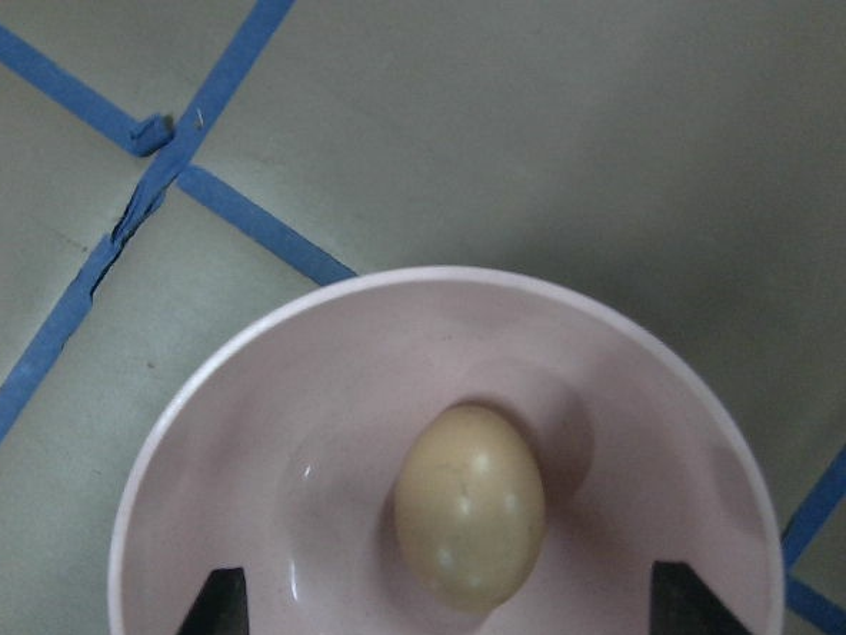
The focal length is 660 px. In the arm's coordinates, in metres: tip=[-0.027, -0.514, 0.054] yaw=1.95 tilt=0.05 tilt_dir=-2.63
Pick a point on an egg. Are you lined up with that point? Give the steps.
Egg: at (469, 504)
Spot straight below the gripper: (439, 556)
Gap right in the picture ~ 0.008 m
Gap up in the picture ~ 0.014 m
Picture right, in the arm's axes = (cos(yaw), sin(yaw)) = (cos(1.95), sin(1.95)) = (-0.370, 0.929)
Picture up, in the arm's axes = (-sin(yaw), cos(yaw)) = (-0.929, -0.370)
Move = gap right * picture right + gap up * picture up = 0.008 * (-0.370, 0.929) + 0.014 * (-0.929, -0.370) = (-0.016, 0.002) m
New position = tip + move = (-0.027, -0.514) + (-0.016, 0.002) = (-0.043, -0.512) m
Length of the move = sqrt((-0.016)**2 + 0.002**2) = 0.016 m
Lined up (within 0.02 m)? 0.016 < 0.02, so yes
